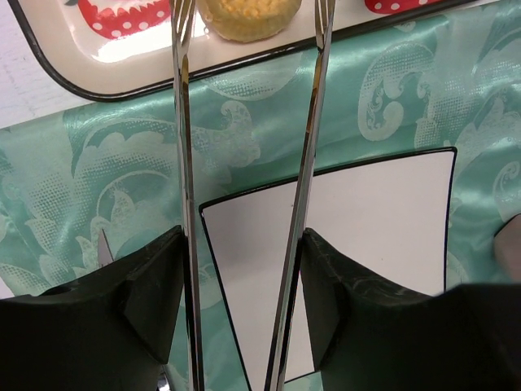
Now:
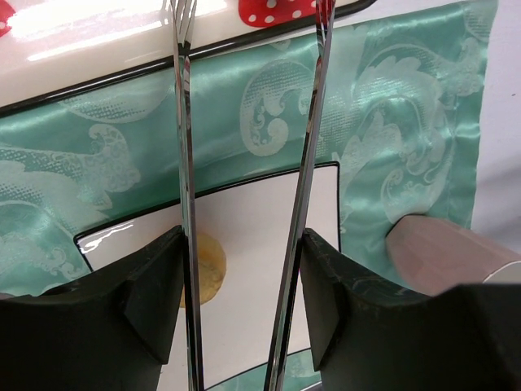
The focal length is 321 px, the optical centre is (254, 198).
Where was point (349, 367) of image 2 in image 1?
on the gripper
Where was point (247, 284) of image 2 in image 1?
hidden
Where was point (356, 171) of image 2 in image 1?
[469, 161]
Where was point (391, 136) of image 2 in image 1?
[510, 125]
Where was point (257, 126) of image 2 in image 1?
[374, 109]
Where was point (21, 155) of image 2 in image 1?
[163, 127]
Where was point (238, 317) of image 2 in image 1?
hidden
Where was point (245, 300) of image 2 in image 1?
hidden
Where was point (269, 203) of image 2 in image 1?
[378, 188]
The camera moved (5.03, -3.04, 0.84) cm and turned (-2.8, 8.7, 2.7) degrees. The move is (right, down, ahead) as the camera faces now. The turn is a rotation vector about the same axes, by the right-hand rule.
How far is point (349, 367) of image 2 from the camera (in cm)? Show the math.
Same point in image 1: it moves with the camera, so can't triangulate
Depth ≈ 7.3 cm
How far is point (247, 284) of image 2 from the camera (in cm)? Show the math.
Same point in image 1: hidden, so can't triangulate
Depth ≈ 30.3 cm
